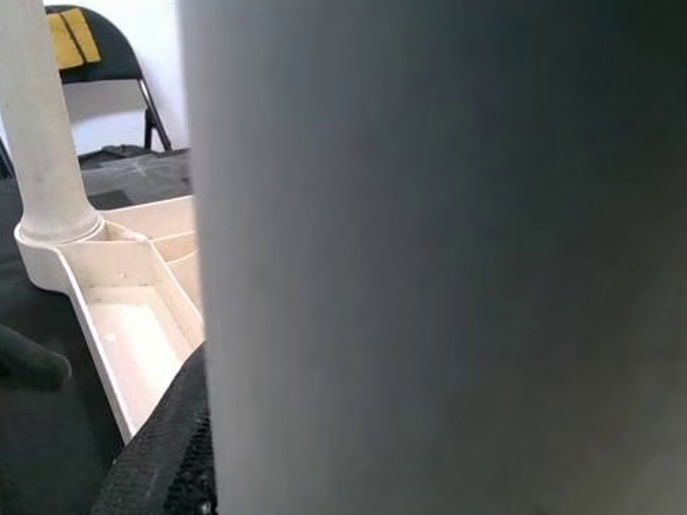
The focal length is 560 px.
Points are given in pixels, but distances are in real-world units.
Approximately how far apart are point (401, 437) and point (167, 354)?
28.9cm

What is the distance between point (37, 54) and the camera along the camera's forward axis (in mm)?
366

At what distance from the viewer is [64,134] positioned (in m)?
0.388

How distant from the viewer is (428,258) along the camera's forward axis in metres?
0.049

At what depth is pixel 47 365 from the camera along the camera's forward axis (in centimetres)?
20.3

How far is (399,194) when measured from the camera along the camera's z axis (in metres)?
0.047

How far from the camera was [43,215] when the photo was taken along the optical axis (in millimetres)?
375

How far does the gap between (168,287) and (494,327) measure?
0.324 m

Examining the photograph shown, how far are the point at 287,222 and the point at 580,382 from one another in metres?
0.032

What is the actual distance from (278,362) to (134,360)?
0.286 meters

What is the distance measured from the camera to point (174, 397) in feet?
0.236

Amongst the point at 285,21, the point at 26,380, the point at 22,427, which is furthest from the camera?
the point at 22,427

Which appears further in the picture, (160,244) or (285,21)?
(160,244)

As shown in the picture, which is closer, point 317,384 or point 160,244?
point 317,384

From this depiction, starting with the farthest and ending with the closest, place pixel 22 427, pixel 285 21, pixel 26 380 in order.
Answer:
pixel 22 427 → pixel 26 380 → pixel 285 21

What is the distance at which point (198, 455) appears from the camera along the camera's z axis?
0.066 metres

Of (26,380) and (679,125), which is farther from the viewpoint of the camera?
(26,380)

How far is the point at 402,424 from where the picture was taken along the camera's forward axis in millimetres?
57

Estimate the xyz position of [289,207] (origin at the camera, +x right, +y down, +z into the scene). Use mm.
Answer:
(-5, -4, 50)

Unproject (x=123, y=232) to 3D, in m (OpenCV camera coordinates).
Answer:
(-0.157, -0.018, 0.389)

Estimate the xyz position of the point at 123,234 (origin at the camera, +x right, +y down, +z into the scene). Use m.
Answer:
(-0.157, -0.016, 0.391)

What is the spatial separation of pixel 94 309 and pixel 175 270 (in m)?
0.058
